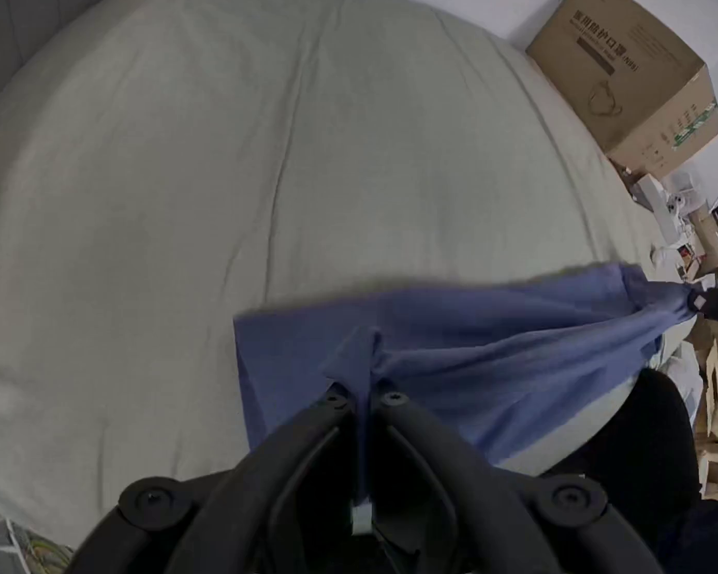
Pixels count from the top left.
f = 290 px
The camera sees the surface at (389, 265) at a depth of 24.4 centimetres.
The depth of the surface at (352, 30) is 39.1 centimetres.
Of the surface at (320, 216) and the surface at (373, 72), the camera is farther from the surface at (373, 72).
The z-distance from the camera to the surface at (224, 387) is 17.5 centimetres.
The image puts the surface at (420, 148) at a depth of 31.2 centimetres.
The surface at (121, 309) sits 16.6 centimetres from the camera.
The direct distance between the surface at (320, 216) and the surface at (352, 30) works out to 42.5 centimetres.
